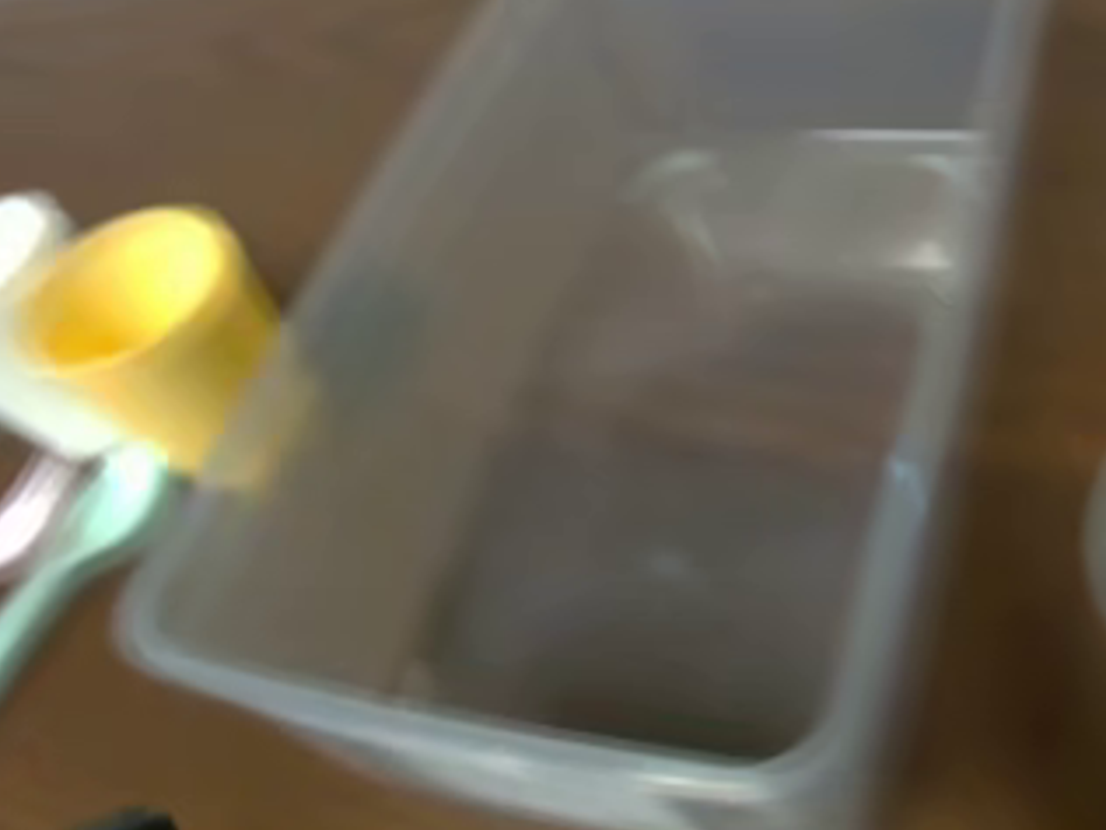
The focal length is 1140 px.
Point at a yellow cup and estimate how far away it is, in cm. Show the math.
Pixel: (148, 313)
Edge pixels: (94, 404), (224, 226)
Apparent size = √((224 − 94)² + (404 − 226)²) = 220 px
Actual size ≈ 7.6 cm
Distance = focal length × actual size / apparent size = 1140 × 7.6 / 220 = 39.4 cm
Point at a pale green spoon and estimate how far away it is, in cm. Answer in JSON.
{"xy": [134, 485], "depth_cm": 44.1}
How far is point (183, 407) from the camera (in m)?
0.41
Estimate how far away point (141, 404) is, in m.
0.40
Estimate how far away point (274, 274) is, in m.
0.52
